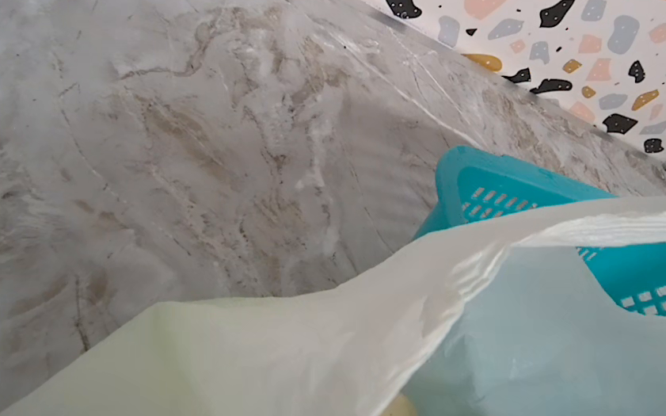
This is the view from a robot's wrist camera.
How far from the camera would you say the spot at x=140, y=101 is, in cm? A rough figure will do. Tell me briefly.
In camera coordinates, the spot at x=140, y=101 has a depth of 33 cm.
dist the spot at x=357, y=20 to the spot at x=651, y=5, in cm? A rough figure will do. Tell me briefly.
distance from the spot at x=357, y=20 to the spot at x=651, y=5 is roughly 35 cm
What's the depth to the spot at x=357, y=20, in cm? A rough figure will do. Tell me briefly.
Along the camera's viewing axis, the spot at x=357, y=20 is 49 cm out.
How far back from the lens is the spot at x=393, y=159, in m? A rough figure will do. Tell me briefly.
The spot at x=393, y=159 is at a depth of 0.44 m.
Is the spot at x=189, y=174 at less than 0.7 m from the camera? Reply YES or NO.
YES
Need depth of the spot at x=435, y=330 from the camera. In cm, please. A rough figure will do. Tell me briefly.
The depth of the spot at x=435, y=330 is 12 cm.
